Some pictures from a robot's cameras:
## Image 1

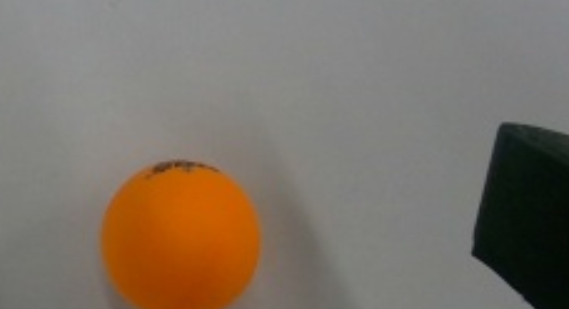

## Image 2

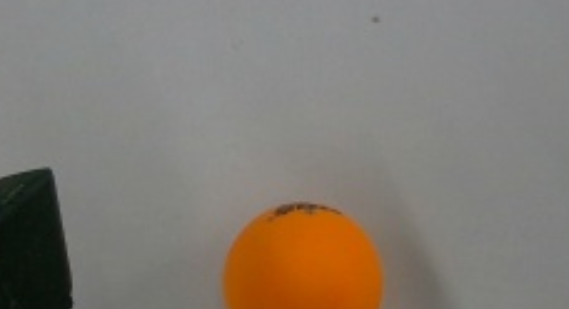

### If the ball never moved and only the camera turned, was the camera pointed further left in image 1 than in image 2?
No

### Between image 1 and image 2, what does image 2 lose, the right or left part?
Right

